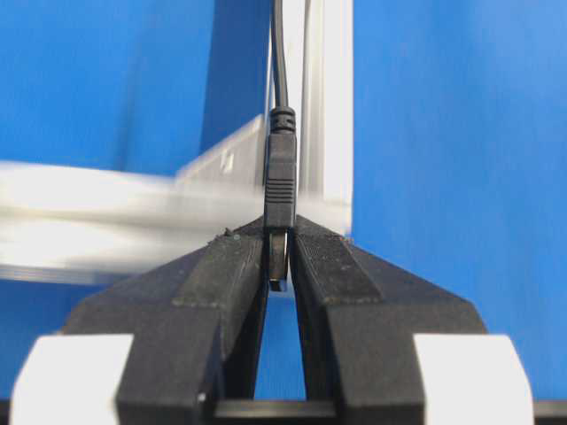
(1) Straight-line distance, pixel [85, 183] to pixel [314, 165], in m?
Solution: about 0.074 m
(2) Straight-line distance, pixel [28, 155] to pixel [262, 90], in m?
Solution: about 0.092 m
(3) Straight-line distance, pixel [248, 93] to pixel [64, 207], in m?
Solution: about 0.089 m
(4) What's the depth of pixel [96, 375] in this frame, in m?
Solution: about 0.063 m
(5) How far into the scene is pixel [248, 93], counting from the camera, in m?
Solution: about 0.227 m
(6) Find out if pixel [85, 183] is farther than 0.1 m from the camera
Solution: yes
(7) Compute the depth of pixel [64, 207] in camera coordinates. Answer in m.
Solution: about 0.174 m
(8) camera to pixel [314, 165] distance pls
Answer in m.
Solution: about 0.189 m
